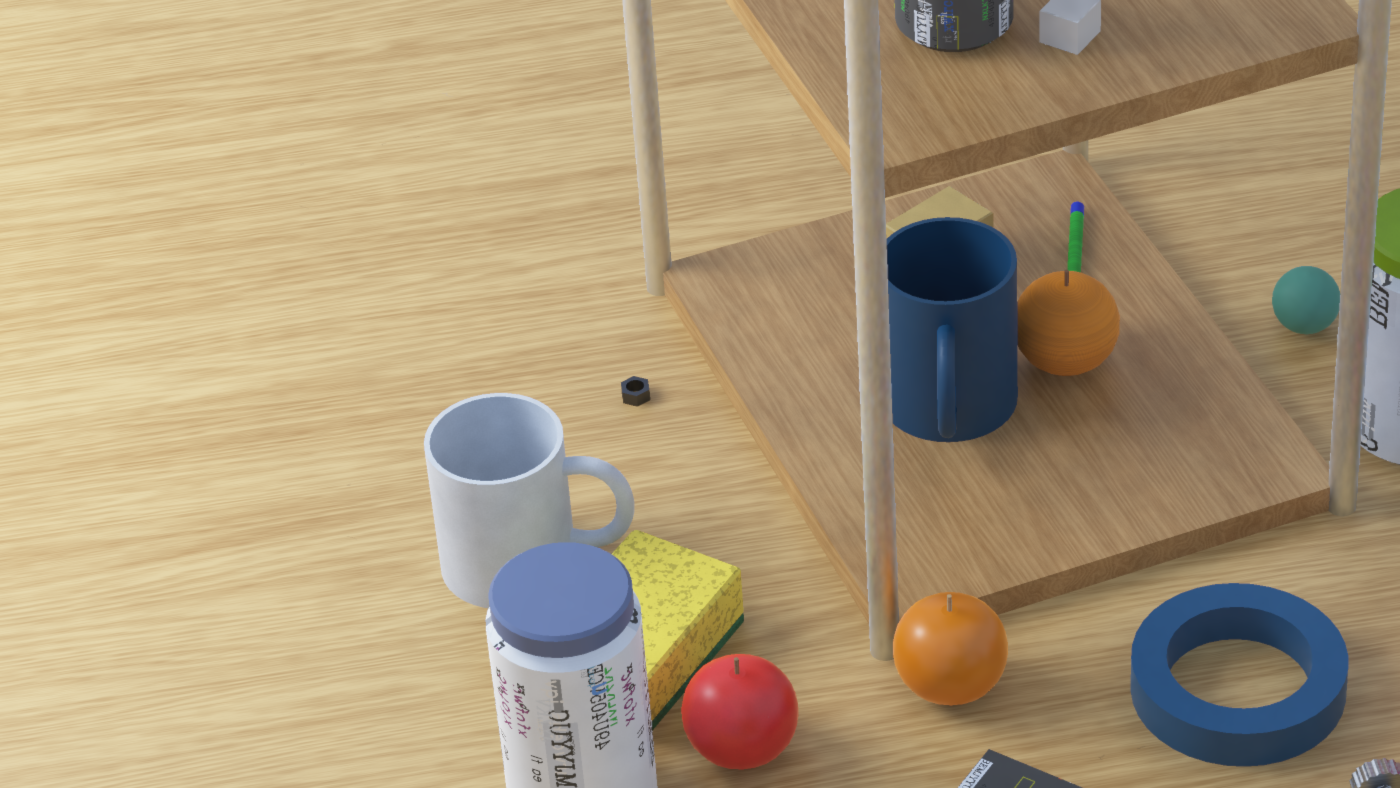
The ball at pixel (1306, 300) is how far from the camera? Reply in plain English.

The picture puts the ball at pixel (1306, 300) at a depth of 2.24 metres.

please estimate depth for pixel (1091, 308)
Reply in plain English.

Measured from the camera, pixel (1091, 308) is 2.19 metres away.

camera to the block at pixel (1070, 24) distance pls
Reply in plain English.

From the lens, the block at pixel (1070, 24) is about 1.93 metres away.

How much distance separates the camera from pixel (1184, 518)? Reply in plain English.

The depth of pixel (1184, 518) is 2.12 metres.

Looking at this photo, what's the depth of the mug at pixel (506, 488)? Reply in plain English.

The distance between the lens and the mug at pixel (506, 488) is 2.07 metres.

I'd like the distance from the camera to pixel (979, 330). Reply in plain English.

In this image, the depth of pixel (979, 330) is roughly 2.13 metres.

